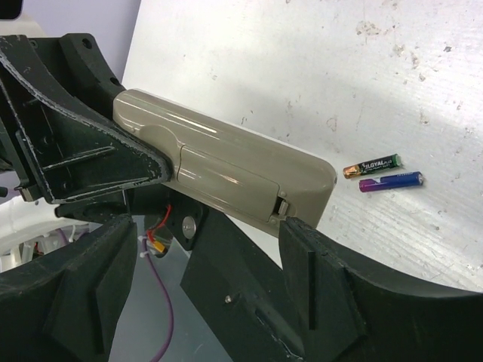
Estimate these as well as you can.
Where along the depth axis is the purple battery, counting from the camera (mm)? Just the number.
228
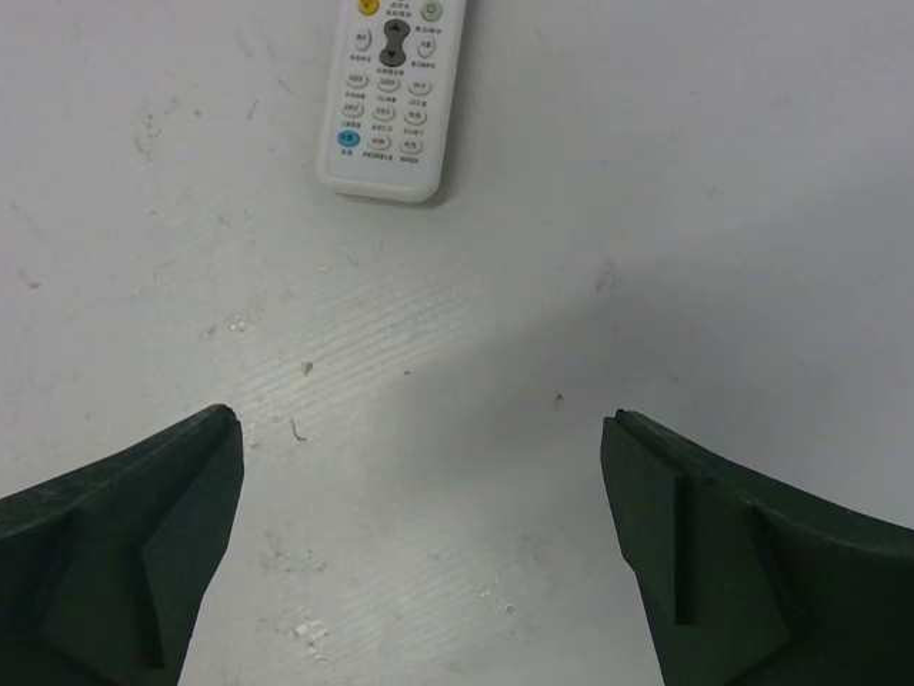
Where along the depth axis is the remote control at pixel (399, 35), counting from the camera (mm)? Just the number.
240
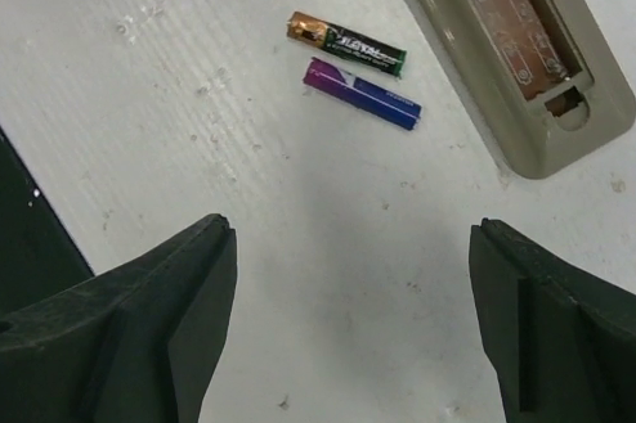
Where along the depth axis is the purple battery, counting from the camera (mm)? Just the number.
197
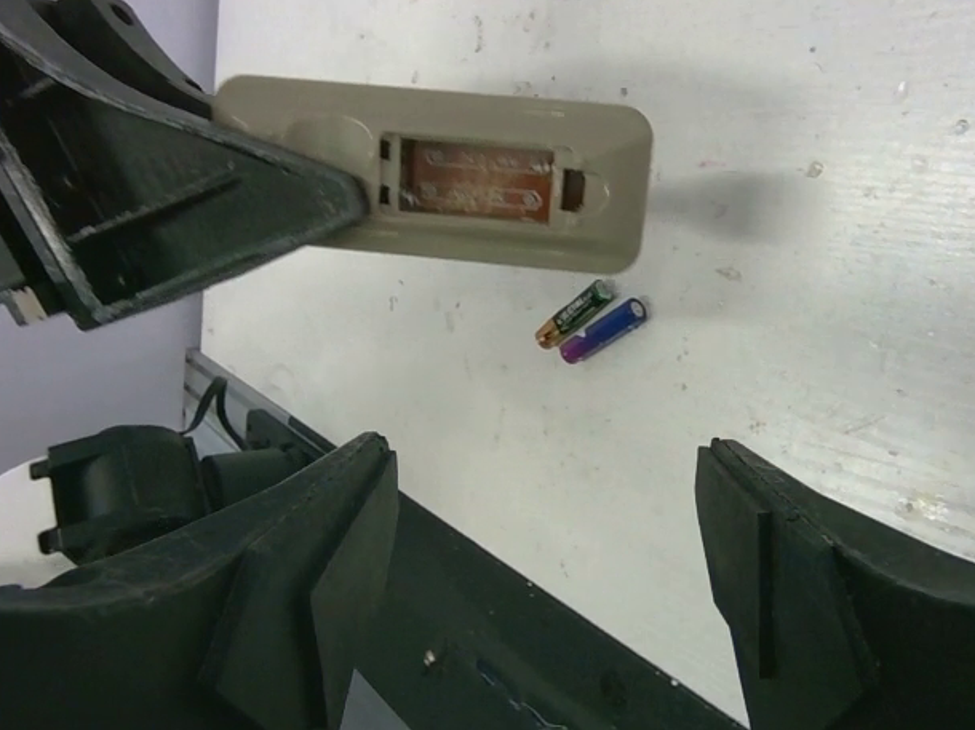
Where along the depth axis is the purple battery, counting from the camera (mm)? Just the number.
272
